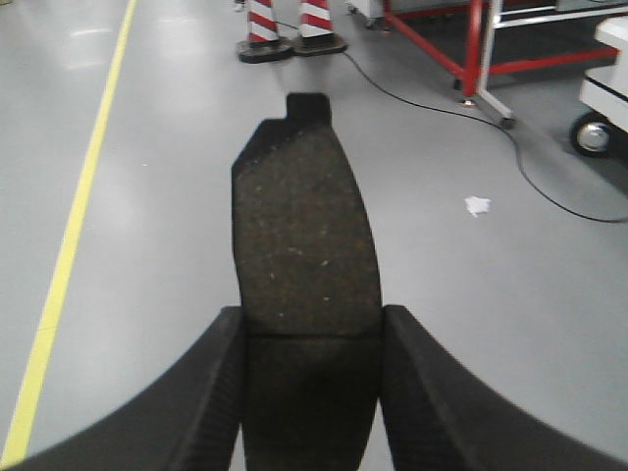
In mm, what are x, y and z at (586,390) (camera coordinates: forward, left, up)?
(1195, -663, -410)

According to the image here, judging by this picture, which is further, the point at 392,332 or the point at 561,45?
the point at 561,45

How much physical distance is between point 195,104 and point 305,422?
106.36 inches

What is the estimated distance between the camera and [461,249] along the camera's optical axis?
1.619 m

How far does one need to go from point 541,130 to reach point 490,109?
28.4 cm

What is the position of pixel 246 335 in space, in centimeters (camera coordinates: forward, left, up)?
(12.3, 1.7, -2.9)

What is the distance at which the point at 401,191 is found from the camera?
1904mm

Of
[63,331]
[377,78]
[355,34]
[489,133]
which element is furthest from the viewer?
[355,34]

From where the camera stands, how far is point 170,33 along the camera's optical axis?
12.128 ft

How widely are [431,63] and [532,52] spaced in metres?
0.559

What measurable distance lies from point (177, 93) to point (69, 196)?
1.023 m

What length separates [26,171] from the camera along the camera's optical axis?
2.207 metres

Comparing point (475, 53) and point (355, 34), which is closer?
point (475, 53)

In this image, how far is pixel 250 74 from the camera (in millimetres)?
2974

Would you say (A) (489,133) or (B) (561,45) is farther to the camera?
(B) (561,45)

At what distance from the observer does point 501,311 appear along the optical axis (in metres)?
1.404

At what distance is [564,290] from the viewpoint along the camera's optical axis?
145.2 cm

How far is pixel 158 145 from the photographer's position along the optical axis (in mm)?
2318

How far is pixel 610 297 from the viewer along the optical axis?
142.0 centimetres

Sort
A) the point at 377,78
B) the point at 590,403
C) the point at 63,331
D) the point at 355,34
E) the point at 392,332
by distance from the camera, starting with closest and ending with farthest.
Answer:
the point at 392,332 < the point at 590,403 < the point at 63,331 < the point at 377,78 < the point at 355,34

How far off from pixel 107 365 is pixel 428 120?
1.743 m

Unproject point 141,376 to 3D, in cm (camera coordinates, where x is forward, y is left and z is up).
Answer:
(131.9, 46.2, -41.7)

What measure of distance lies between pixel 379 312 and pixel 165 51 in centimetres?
364.2
